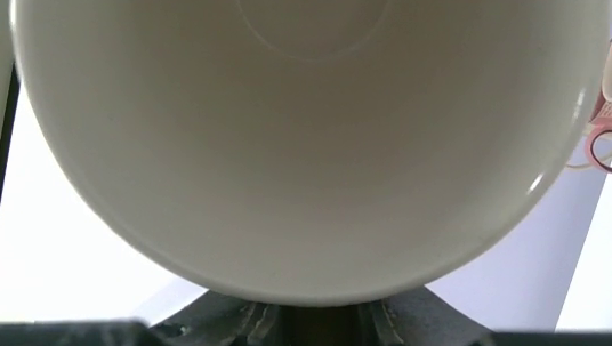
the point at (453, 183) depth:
0.087 m
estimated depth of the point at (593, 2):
0.076 m
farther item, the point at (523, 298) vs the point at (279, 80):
the point at (523, 298)
